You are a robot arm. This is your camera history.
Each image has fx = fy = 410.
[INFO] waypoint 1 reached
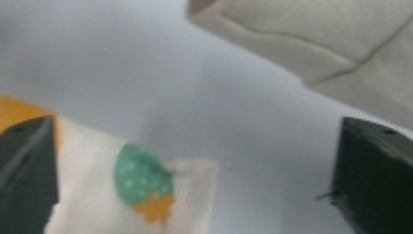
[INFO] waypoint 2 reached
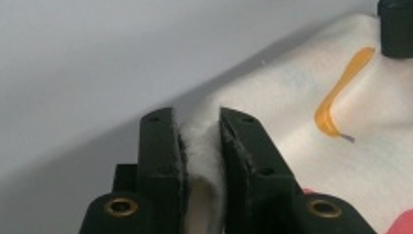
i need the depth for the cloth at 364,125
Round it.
about 7 inches
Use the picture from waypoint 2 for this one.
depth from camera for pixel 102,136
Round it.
about 6 inches
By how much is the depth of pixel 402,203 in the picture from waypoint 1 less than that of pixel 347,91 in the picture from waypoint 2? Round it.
4 inches
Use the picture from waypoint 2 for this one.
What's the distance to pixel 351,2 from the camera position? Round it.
about 11 inches
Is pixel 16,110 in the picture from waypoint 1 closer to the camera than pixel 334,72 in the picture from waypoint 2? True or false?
true
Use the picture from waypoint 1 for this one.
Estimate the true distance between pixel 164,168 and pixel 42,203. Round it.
about 3 inches
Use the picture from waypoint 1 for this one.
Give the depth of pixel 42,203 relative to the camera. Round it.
about 3 inches
